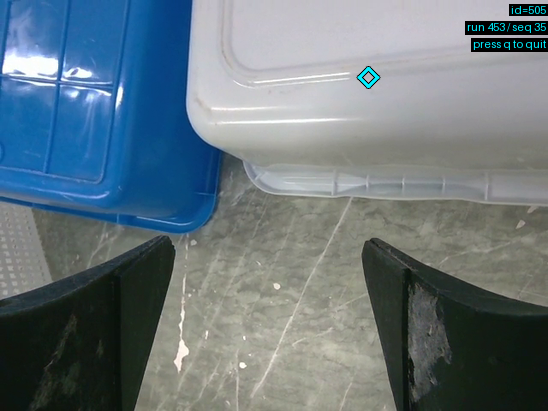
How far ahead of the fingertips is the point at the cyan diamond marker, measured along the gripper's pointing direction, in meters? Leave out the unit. 0.069
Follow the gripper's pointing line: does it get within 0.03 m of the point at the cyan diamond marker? No.
